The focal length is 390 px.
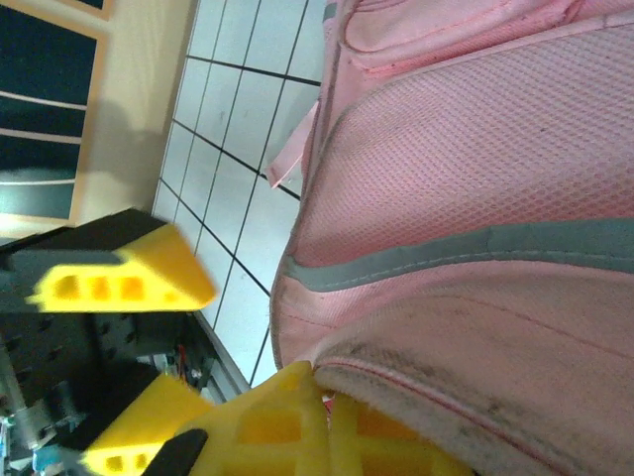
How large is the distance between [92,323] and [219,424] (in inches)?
6.52

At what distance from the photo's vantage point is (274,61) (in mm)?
407

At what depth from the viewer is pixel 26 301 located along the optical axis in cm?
14.7

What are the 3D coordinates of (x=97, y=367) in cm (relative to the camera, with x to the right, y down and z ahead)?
(-11.5, 6.6, 20.3)

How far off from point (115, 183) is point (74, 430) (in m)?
0.61

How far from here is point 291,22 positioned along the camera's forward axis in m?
0.39

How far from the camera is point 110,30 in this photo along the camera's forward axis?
610mm

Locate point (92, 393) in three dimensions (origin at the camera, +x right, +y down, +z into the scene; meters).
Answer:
(-0.117, 0.078, 0.202)

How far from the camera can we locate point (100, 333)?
20.4cm

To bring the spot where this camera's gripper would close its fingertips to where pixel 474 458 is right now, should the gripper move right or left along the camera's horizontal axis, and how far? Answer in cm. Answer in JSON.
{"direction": "right", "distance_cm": 2.0}

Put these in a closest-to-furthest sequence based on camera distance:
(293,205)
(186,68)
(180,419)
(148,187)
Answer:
1. (180,419)
2. (293,205)
3. (186,68)
4. (148,187)

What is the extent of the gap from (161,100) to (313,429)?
0.74 m

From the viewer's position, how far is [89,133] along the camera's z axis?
653mm

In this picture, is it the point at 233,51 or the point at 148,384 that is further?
the point at 233,51

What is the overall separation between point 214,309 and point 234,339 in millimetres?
59

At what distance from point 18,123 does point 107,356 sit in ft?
1.88

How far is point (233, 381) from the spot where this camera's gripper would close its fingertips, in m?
0.37

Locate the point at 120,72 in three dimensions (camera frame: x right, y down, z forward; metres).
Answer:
(-0.325, -0.279, 0.641)

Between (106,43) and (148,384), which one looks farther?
(106,43)

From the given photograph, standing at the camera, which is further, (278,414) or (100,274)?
(100,274)

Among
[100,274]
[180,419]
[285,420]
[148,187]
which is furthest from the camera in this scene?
[148,187]

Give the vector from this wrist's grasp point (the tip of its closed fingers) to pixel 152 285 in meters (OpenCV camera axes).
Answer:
(-0.065, -0.018, 0.056)

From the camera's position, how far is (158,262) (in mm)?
151

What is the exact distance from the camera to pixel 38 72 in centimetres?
58.4

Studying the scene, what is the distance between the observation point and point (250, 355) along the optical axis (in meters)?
0.40

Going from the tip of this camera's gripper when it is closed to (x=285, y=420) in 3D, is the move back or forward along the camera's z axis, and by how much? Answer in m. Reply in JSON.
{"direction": "back", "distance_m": 0.023}

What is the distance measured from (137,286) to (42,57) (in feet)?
2.03
